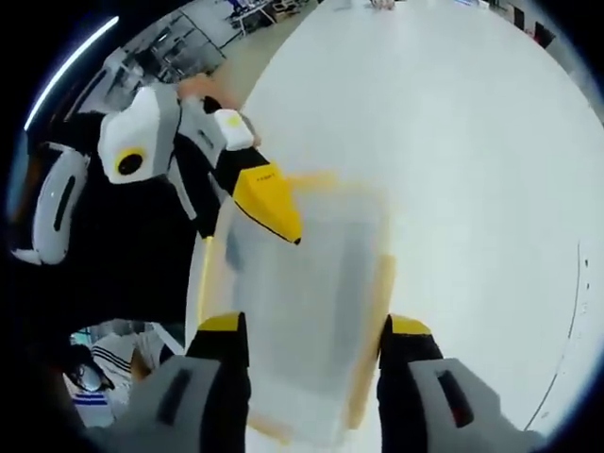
Prompt: is the surface at (230,307) behind the surface at (344,382) depth-wise
Reply YES or NO.
Response: YES

Prompt: The surface at (184,205) or the surface at (300,70), which one's closer? Use a full sentence.
Response: The nearer to the camera, of the surface at (300,70) and the surface at (184,205), is the surface at (184,205).

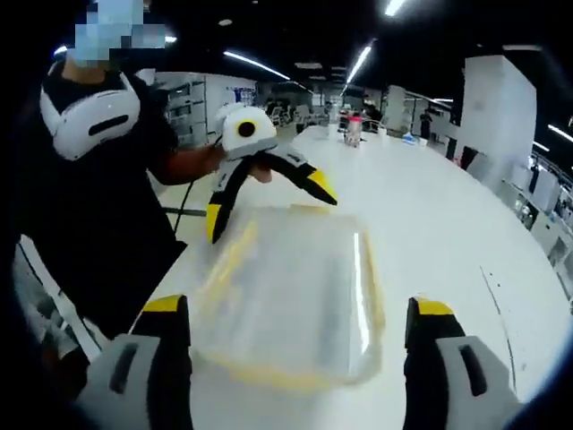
Prompt: is the surface at (186,94) behind the surface at (328,249) depth-wise
Reply YES or NO.
Response: YES

Prompt: The surface at (325,219) or the surface at (154,296), which one's closer? Use a full sentence.
Response: The nearer to the camera, of the surface at (154,296) and the surface at (325,219), is the surface at (154,296).

